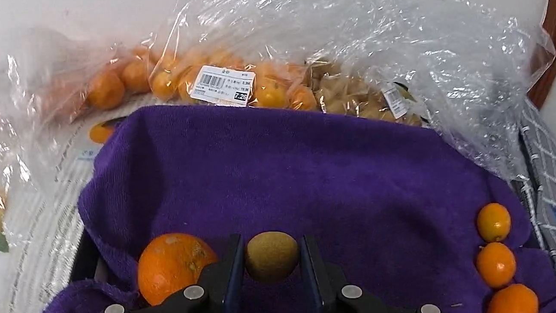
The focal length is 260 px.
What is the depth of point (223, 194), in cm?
17.4
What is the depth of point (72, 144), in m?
0.189
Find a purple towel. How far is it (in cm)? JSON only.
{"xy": [318, 177], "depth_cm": 19.7}
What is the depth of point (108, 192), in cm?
12.5
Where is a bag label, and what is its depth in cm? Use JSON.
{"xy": [222, 85], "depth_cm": 23.6}
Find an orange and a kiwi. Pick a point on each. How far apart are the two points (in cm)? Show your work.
Orange: pixel (175, 274), depth ≈ 10.1 cm
Kiwi: pixel (271, 256), depth ≈ 10.9 cm
Gap in the image plane ≈ 4.2 cm
Depth gap = 10.9 − 10.1 = 0.8 cm
Straight-line distance = √(gap in the image plane² + depth gap²) = √(4.2² + 0.8²) = 4.3 cm
